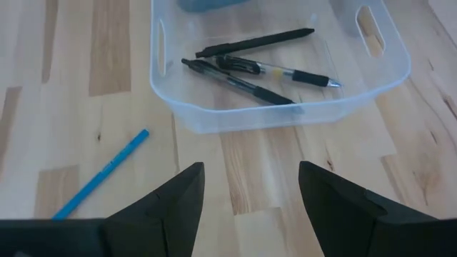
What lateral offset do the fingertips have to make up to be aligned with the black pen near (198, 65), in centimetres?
It comes to 5 cm left.
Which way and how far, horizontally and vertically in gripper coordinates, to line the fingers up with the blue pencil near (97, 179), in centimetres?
Shift 13 cm left and 6 cm down.
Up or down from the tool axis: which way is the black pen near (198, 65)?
The gripper should go up.
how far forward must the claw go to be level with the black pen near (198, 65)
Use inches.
Roughly 7 in ahead of the tips.
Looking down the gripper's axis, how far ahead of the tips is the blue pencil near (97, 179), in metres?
It's 0.09 m.
